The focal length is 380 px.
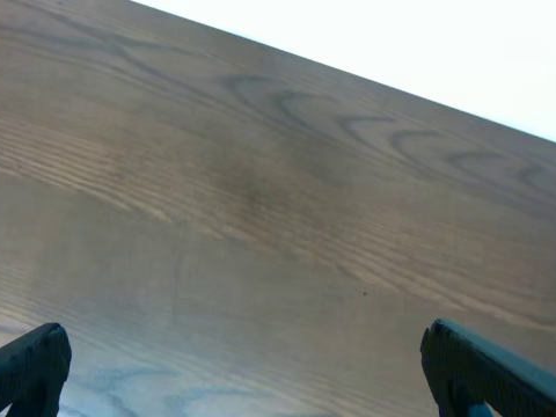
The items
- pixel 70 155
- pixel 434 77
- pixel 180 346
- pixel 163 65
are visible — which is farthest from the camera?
pixel 434 77

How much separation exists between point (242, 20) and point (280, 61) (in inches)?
3.60

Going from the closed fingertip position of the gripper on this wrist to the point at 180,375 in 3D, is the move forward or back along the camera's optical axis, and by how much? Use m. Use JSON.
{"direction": "forward", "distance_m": 0.366}

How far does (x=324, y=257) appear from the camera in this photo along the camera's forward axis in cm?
55.2

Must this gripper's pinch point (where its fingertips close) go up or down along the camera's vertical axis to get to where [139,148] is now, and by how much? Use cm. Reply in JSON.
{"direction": "up", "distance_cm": 12.2}

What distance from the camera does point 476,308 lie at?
1.902ft

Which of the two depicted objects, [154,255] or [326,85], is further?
[326,85]

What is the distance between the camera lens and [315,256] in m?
0.55

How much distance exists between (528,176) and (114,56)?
28.57 inches

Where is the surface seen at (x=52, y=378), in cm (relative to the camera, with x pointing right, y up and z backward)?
(-5.3, -4.0, -8.3)

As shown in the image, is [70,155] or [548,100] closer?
[70,155]

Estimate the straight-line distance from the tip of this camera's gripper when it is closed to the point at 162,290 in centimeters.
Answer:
42.4

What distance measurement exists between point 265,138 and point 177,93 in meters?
0.16

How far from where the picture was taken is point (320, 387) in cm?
49.5

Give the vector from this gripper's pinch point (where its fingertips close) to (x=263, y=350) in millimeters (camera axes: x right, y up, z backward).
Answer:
(-11, -152, -398)

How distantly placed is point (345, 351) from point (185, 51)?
52.3cm

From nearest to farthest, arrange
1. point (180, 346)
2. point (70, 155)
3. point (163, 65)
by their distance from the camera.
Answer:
1. point (180, 346)
2. point (70, 155)
3. point (163, 65)

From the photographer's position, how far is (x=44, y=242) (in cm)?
47.1

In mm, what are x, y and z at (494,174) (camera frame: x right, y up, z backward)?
(365, 58, -666)

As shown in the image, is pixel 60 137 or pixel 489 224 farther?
pixel 489 224

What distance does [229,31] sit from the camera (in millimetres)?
638

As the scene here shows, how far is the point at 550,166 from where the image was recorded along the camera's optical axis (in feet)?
2.30

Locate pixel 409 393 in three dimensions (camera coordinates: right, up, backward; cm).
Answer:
(17.5, -24.8, -51.8)

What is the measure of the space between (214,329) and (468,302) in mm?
376

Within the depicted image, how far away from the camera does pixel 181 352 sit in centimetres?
46.9

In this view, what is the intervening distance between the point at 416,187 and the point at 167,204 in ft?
1.29

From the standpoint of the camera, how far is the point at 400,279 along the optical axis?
567 mm
